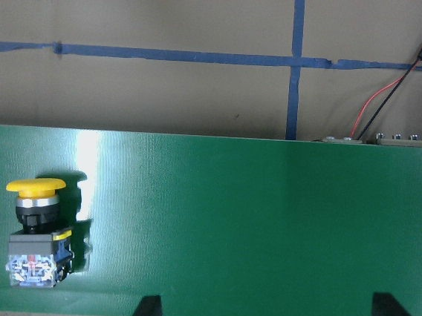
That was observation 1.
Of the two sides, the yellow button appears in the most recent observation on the left.
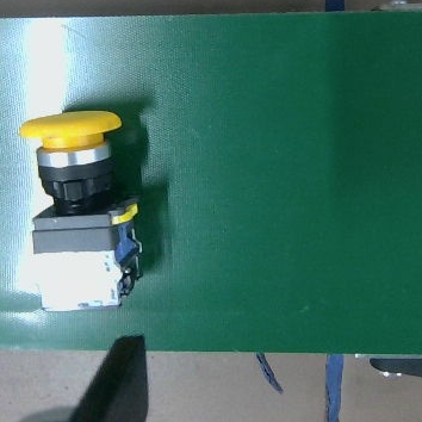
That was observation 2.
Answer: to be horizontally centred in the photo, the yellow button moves right.
